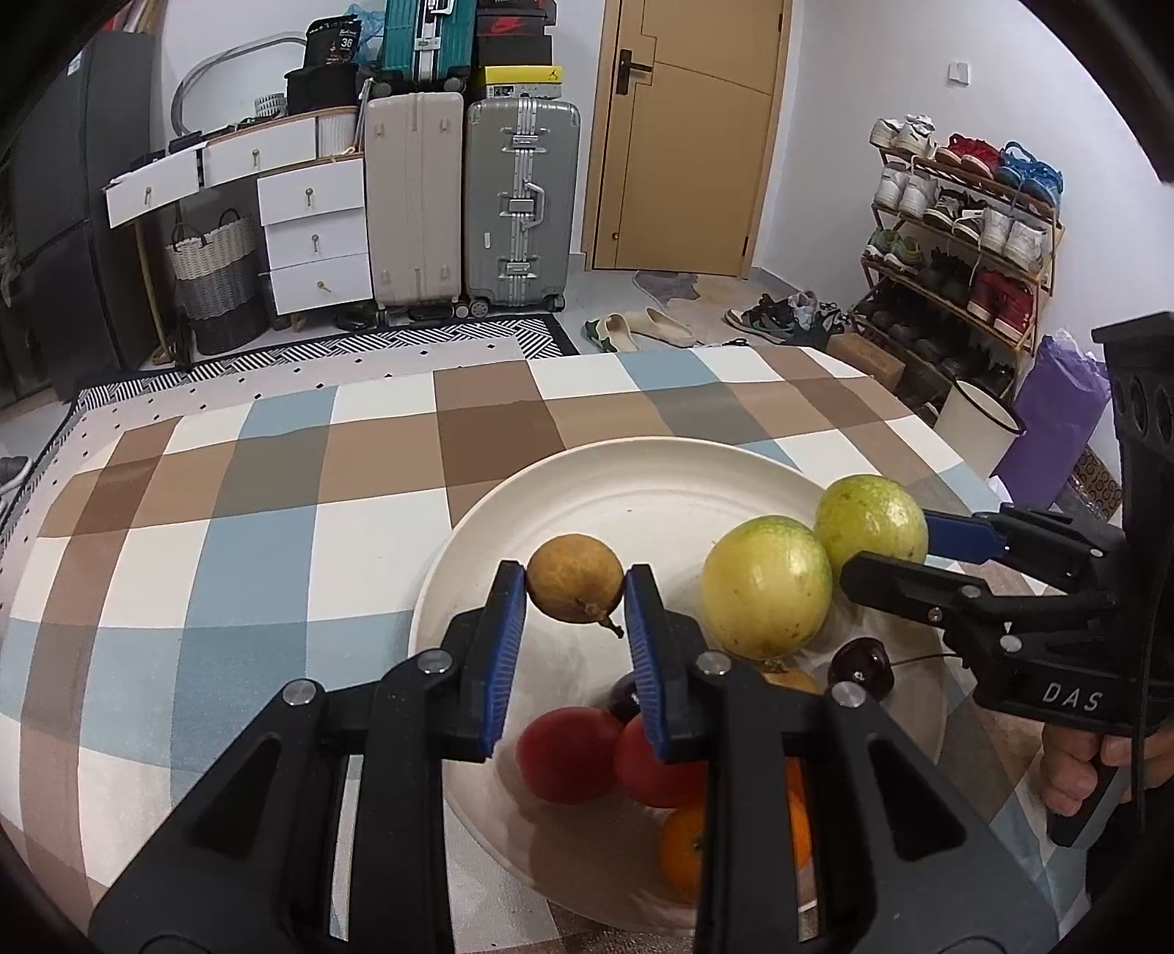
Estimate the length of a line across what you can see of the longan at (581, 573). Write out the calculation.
Real size ≈ 2.6 cm
Edges: (568, 623), (591, 537)
Apparent size = √((591 − 568)² + (623 − 537)²) = 89 px
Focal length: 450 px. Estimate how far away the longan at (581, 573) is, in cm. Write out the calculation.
Distance = focal length × real size / apparent size = 450 × 2.6 / 89 = 13.1 cm
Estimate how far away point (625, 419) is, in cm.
31.4
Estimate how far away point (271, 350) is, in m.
1.46
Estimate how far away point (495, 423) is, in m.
0.30
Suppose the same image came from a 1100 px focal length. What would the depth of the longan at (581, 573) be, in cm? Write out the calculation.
Distance = focal length × real size / apparent size = 1100 × 2.6 / 89 = 32.1 cm
